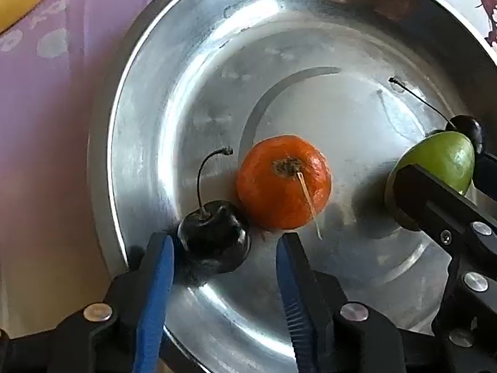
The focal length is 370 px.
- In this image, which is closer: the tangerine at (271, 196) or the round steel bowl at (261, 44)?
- It looks like the tangerine is nearer.
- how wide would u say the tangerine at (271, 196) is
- Close to 3.7 centimetres.
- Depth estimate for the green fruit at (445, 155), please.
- It's 14.6 centimetres away.
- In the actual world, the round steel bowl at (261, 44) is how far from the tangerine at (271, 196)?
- Roughly 8.9 centimetres.
